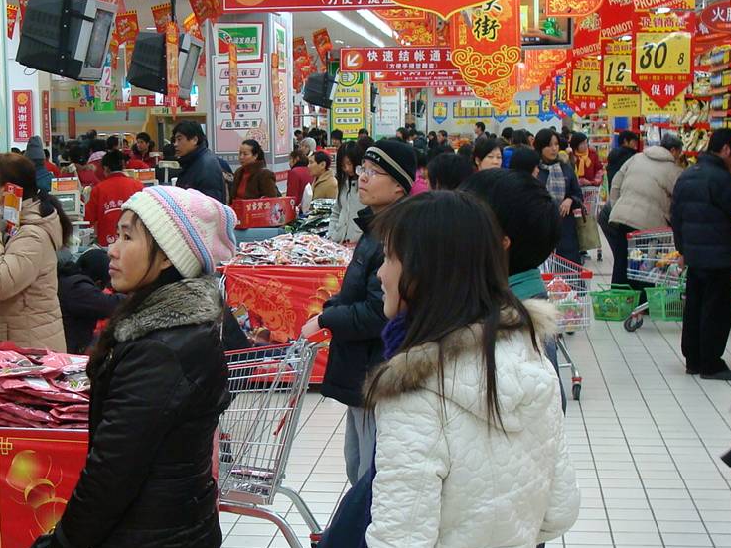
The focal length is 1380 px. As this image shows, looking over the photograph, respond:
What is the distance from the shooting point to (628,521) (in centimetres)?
666

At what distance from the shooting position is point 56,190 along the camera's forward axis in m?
11.4

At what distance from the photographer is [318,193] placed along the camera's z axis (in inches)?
598

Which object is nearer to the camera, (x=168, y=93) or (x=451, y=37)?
(x=168, y=93)

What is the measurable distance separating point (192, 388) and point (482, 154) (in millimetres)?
7682

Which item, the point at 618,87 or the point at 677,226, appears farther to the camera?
the point at 618,87

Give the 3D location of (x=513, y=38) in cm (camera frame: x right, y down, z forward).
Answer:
(157, -251, 1512)

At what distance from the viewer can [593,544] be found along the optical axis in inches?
248

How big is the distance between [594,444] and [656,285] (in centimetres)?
524

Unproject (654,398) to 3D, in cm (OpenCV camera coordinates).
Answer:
(196, 86, 969)

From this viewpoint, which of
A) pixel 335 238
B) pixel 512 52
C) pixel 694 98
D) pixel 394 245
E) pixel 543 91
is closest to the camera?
pixel 394 245

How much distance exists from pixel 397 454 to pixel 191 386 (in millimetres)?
543

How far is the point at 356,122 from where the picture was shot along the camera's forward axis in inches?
1119

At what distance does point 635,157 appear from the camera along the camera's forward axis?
41.3ft

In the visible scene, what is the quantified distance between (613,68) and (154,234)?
15.8 m

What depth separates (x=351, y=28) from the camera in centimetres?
2914

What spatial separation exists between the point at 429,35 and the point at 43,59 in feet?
38.1

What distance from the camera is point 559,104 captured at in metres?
34.6

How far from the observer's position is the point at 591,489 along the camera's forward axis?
728 centimetres

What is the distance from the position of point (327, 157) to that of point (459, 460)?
13733mm

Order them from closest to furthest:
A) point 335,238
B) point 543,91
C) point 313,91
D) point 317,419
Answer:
point 317,419, point 335,238, point 313,91, point 543,91

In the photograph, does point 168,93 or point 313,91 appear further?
point 313,91

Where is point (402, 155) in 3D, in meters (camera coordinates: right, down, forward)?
(0.14, -0.44, 5.25)
